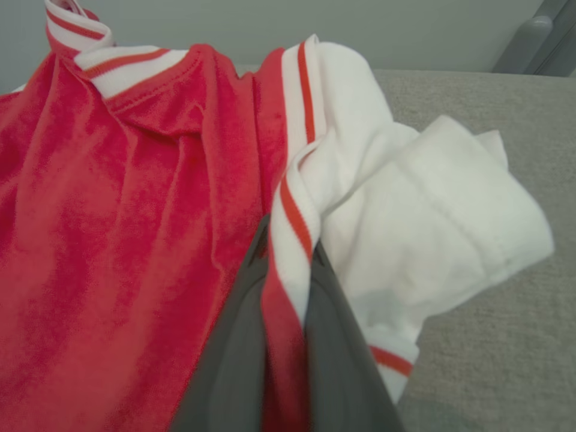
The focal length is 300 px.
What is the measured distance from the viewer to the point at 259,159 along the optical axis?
0.347ft

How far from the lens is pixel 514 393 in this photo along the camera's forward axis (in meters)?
0.089

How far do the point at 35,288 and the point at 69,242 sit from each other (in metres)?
0.018

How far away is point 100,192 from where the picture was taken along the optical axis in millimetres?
104

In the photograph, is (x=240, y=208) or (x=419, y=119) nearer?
(x=240, y=208)

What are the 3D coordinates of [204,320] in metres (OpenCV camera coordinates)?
(-0.026, 0.032, 0.091)

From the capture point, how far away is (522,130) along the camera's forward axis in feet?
0.432

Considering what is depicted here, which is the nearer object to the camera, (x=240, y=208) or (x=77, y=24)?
(x=240, y=208)

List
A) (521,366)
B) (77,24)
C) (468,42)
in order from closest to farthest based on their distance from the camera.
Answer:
(521,366)
(77,24)
(468,42)

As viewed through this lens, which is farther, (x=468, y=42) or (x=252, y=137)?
(x=468, y=42)

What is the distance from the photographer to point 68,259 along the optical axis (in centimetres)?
9.8

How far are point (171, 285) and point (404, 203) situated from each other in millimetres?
73

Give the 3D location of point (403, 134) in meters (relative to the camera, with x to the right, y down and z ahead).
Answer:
(0.039, -0.028, 0.100)

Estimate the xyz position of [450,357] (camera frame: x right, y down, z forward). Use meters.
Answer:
(0.052, 0.045, 0.094)

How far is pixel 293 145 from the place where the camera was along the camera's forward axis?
0.105m

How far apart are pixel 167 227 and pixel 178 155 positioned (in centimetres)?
3.0

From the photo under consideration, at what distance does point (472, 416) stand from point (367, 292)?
0.049 metres

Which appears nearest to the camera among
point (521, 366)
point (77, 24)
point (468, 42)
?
point (521, 366)

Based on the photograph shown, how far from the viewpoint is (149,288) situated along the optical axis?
92mm

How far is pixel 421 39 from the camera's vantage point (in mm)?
393

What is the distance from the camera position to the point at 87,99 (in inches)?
4.79

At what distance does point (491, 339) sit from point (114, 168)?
0.473 ft

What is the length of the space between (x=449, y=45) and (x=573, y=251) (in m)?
0.403
